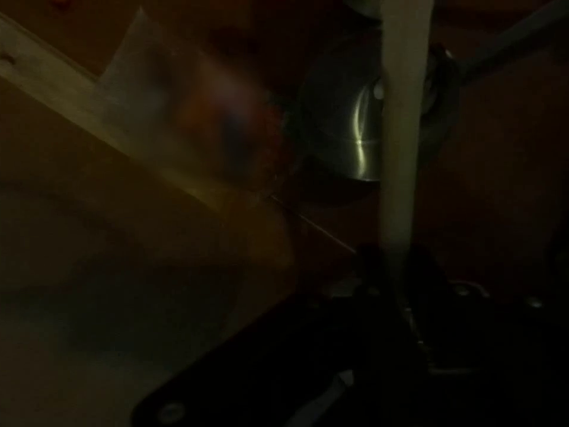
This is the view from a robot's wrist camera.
- The long handle located at (x=528, y=35) is less than 0.16 m from camera, true? Return a boolean.
- false
- How far back from the lens is point (x=123, y=378)?
- 0.201 m
- Please determine how far apart the long handle located at (x=528, y=35) and point (x=289, y=61) are.
- 0.130 m
- Of point (x=149, y=306) and point (x=443, y=233), which sits deeper in the scene?
- point (x=443, y=233)
- Point (x=361, y=84) vs point (x=458, y=258): is the first one nearer the camera? Return a boolean.
- true
- Estimate the distance from the camera to point (x=289, y=61).
- 0.255 m
- Where along the depth axis is point (x=563, y=42), counting from the camera?
- 0.224 m
- distance from point (x=123, y=378) to point (x=458, y=258)?
- 0.262 m
